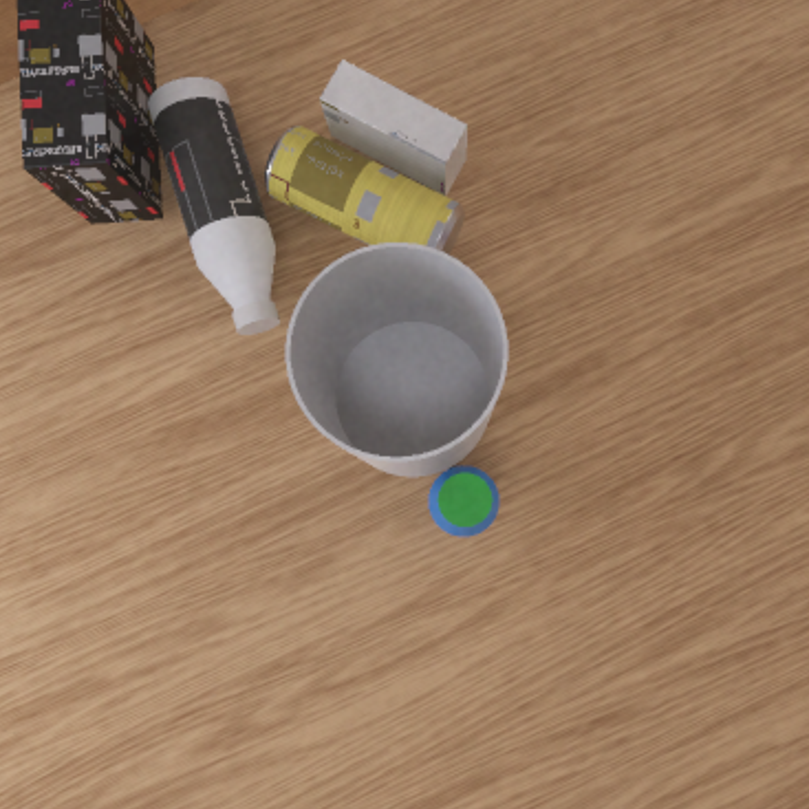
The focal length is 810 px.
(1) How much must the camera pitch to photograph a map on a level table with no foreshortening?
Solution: 8 degrees.
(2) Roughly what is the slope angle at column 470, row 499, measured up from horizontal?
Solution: 0 degrees.
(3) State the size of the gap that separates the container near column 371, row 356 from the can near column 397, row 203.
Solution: 2.9 cm.
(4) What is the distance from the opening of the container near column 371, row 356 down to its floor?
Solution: 16.3 cm.
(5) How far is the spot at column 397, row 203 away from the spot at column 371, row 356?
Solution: 10.7 cm.
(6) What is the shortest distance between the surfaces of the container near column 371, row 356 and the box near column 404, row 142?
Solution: 9.5 cm.
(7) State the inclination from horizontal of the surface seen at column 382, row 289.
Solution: 90 degrees.
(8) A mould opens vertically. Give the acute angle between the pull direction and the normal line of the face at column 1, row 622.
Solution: 0 degrees.
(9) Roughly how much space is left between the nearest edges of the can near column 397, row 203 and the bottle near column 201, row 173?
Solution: 0.6 cm.
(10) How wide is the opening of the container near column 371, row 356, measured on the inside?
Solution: 10.9 cm.
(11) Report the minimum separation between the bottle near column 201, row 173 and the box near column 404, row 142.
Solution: 6.1 cm.
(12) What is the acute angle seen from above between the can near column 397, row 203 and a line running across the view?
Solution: 27 degrees.
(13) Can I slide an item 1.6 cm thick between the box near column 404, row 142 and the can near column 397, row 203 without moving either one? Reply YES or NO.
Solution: NO.
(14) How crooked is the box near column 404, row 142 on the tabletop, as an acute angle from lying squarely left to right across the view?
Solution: 29 degrees.
